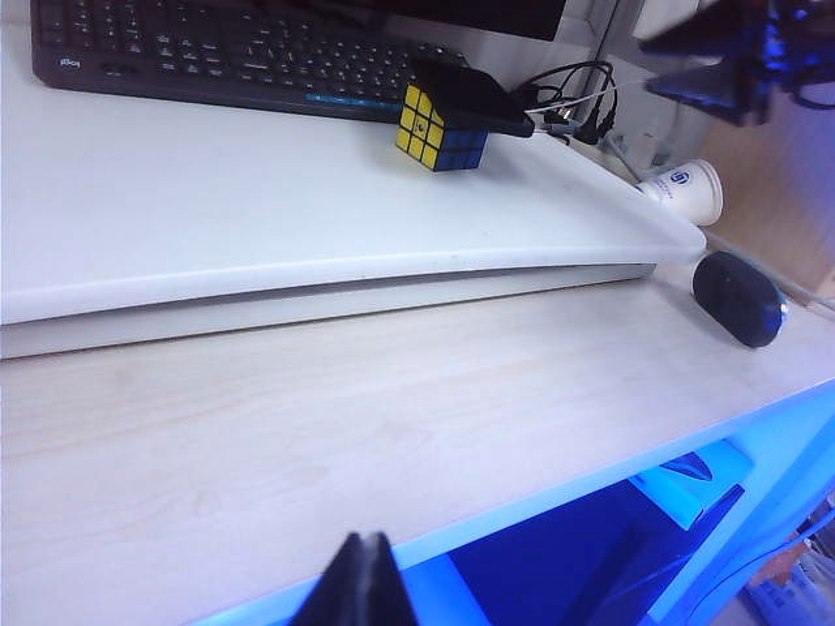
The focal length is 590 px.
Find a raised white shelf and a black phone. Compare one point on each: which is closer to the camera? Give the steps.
Raised white shelf: at (260, 221), depth ≈ 37.2 cm
Black phone: at (472, 94), depth ≈ 51.9 cm
Compare the depths: 37.2 < 51.9
Closer: raised white shelf
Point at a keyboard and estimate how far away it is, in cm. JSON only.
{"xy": [208, 54], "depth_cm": 51.2}
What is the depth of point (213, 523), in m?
0.26
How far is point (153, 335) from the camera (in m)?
0.34
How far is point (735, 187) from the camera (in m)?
0.68
